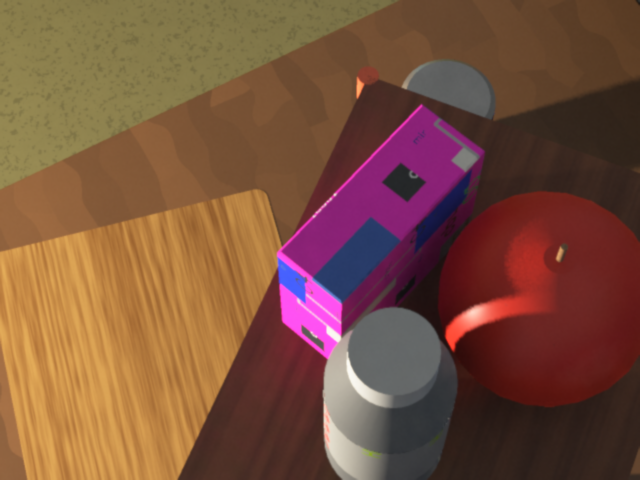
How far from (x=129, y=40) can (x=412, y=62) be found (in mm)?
1091

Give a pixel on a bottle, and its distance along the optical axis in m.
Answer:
(388, 398), 0.464 m

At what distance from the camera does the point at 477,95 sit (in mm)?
993

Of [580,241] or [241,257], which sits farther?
[241,257]

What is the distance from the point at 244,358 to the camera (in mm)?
568

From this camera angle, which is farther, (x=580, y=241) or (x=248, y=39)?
(x=248, y=39)

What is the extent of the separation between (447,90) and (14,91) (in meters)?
1.260

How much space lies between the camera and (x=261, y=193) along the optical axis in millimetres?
1099

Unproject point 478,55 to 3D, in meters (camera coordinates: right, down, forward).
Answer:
(0.125, -0.146, 1.149)

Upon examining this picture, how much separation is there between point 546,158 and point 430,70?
407 millimetres

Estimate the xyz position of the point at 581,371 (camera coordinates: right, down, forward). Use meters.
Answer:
(0.092, 0.046, 0.509)

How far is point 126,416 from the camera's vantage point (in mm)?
1027

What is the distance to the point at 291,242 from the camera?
0.513 meters

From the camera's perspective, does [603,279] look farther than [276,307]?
No

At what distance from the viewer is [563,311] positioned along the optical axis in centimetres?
50.0

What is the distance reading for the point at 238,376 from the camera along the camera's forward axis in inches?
22.25

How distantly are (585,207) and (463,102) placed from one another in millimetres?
477

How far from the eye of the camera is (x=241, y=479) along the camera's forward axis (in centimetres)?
54.8
